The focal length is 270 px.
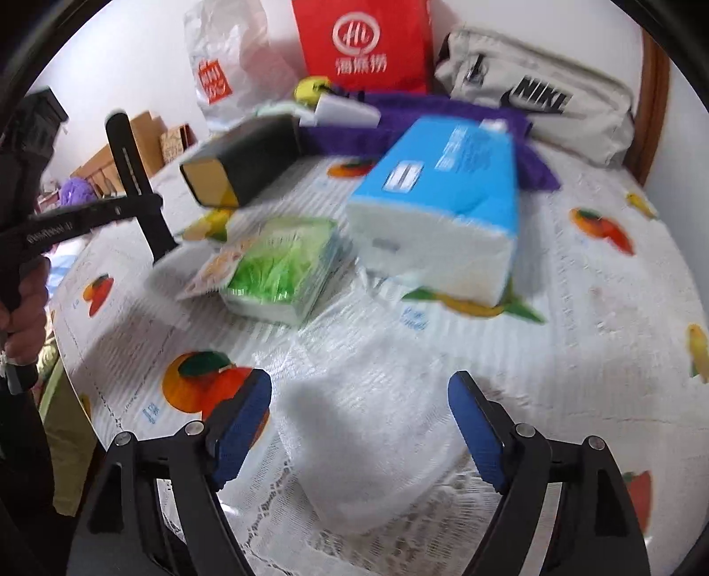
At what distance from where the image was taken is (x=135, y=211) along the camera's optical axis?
0.455 feet

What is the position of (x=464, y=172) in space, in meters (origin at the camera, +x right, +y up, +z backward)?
(0.057, 0.071, -0.130)

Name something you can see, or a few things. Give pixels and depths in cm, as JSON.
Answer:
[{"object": "tablecloth", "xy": [576, 355], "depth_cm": 11.9}]

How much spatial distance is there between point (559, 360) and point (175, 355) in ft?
0.769

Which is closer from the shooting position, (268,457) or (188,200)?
(268,457)

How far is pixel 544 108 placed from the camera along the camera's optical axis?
0.258 m

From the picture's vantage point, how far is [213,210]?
0.828ft

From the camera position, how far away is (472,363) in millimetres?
128

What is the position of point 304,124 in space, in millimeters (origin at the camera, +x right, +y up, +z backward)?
(-65, 206, -265)

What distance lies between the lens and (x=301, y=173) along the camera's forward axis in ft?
0.879

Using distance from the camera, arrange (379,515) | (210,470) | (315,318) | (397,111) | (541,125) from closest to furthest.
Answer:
(210,470)
(379,515)
(315,318)
(541,125)
(397,111)

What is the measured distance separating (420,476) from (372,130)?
0.290 metres

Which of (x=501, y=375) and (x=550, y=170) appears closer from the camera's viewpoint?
(x=501, y=375)

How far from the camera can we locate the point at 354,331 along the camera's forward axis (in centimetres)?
14.6

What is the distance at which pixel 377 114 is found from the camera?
0.941 feet

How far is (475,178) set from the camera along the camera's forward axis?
0.418 ft

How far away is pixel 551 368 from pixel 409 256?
0.101m

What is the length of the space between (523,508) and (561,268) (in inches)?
6.88
